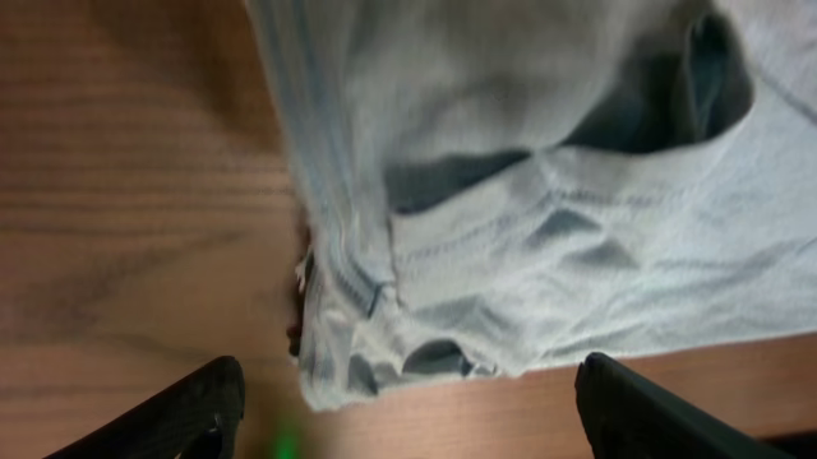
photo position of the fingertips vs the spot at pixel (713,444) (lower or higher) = higher
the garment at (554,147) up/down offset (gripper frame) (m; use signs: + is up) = +0.03
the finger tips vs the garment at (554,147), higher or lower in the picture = lower
